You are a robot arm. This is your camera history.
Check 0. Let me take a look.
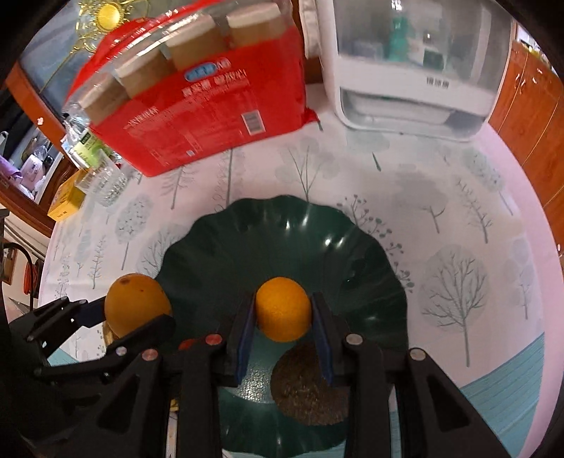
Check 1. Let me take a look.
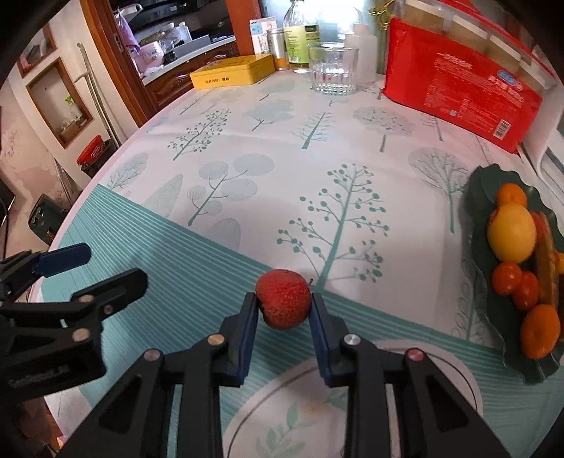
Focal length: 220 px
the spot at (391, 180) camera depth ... 18.1 cm
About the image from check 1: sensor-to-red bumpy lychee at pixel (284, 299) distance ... 10.7 cm
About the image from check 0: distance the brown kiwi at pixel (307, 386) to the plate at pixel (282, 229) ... 13.5 cm
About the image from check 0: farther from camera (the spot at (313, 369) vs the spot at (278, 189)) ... the spot at (278, 189)
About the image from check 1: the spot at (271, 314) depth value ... 10.8 cm
